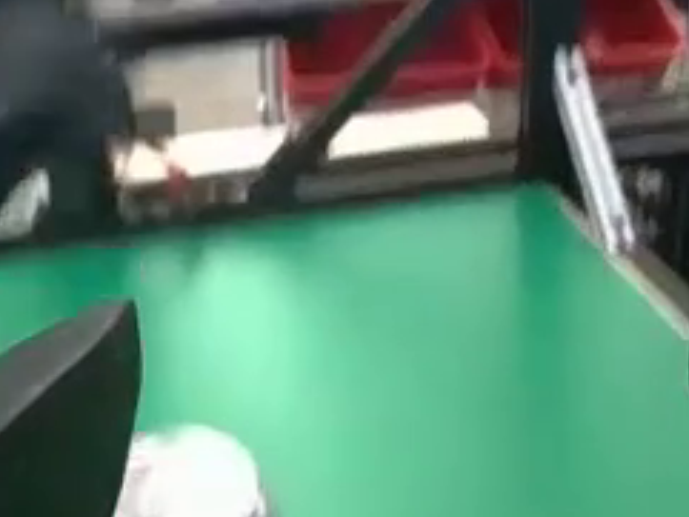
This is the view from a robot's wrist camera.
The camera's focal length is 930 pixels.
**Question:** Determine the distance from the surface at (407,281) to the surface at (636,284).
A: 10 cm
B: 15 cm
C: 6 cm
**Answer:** B

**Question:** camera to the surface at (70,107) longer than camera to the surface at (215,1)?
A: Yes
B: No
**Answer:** B

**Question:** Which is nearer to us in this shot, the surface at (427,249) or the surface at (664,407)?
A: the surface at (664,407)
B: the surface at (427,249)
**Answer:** A

